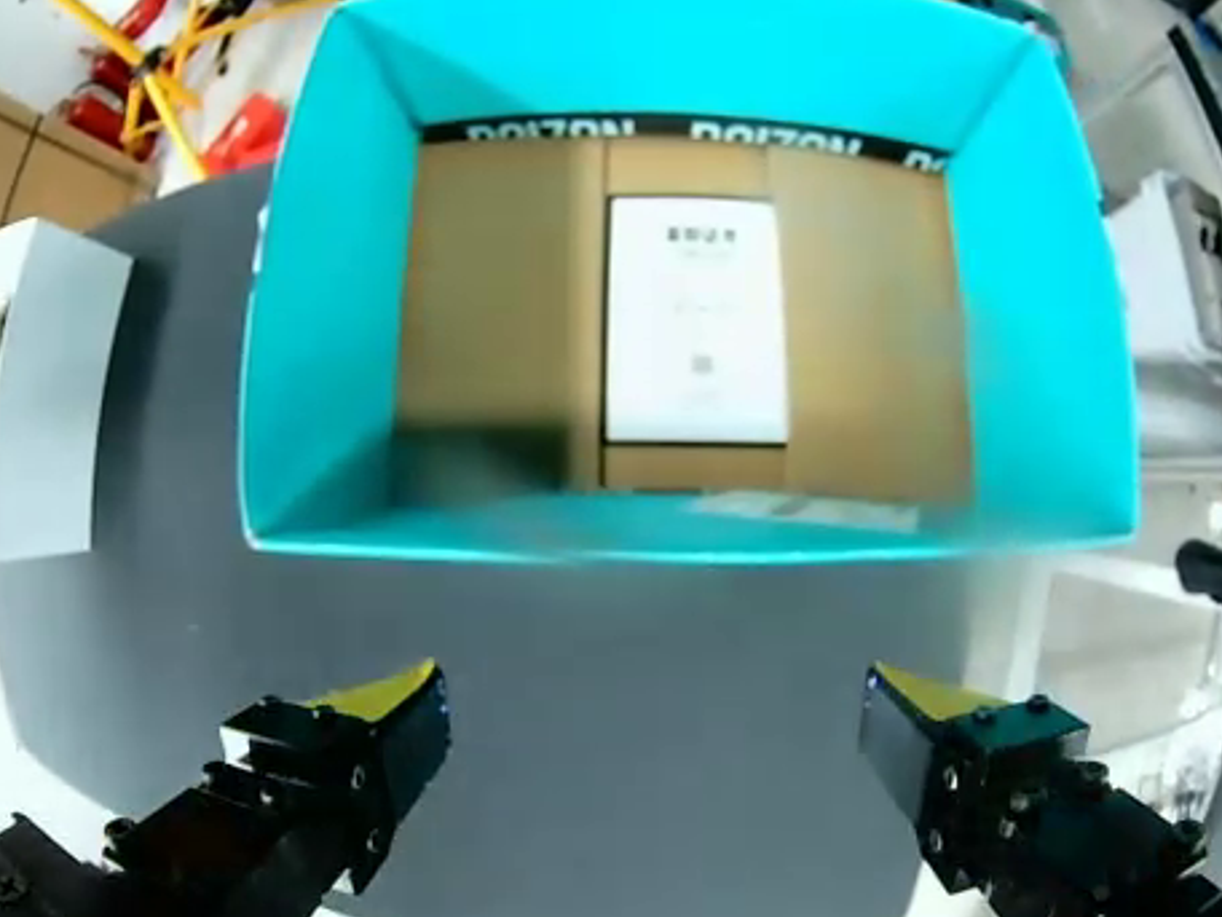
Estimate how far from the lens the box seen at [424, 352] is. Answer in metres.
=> 0.34 m.
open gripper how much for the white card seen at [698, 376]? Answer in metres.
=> 0.11 m.
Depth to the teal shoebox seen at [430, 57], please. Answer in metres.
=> 0.25 m.
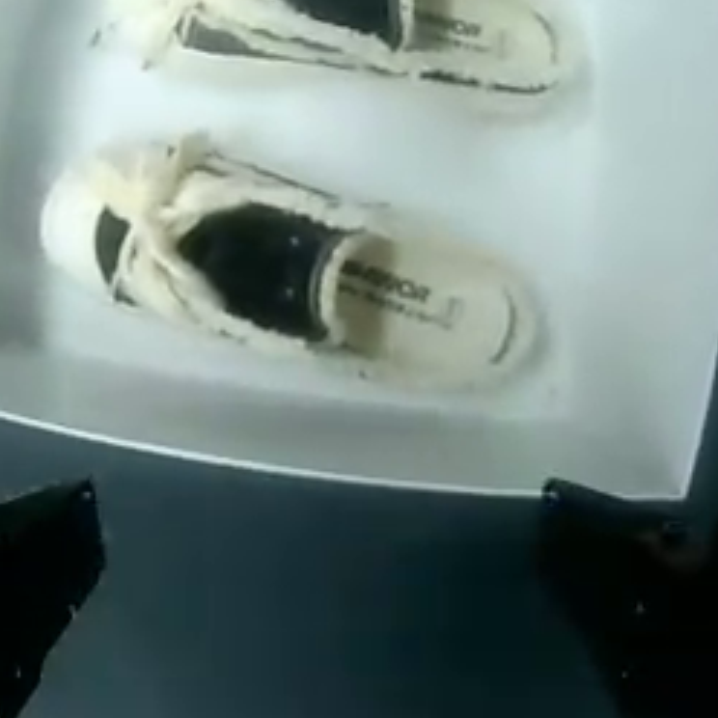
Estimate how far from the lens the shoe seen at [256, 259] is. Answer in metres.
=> 0.28 m.
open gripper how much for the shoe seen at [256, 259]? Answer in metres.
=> 0.07 m.
